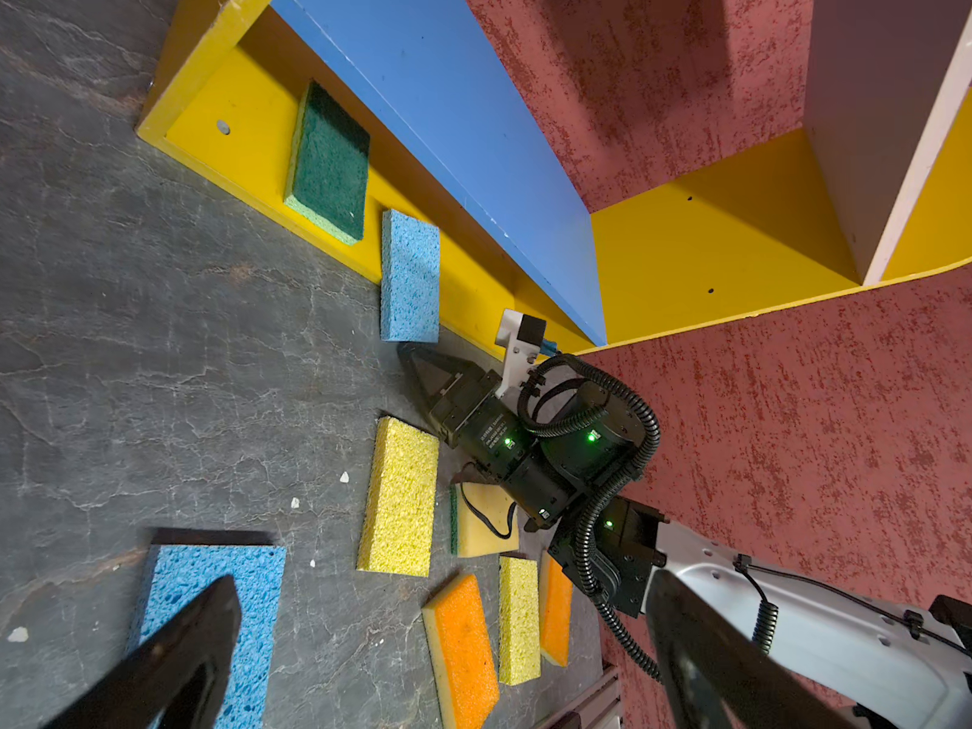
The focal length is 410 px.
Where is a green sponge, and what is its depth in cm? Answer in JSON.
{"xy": [332, 143], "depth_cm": 35.7}
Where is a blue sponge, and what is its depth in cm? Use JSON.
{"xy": [409, 322], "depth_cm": 41.4}
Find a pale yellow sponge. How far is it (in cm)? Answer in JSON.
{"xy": [401, 499], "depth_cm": 36.4}
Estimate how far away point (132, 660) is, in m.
0.070
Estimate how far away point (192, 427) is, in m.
0.253
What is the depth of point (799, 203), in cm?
45.8
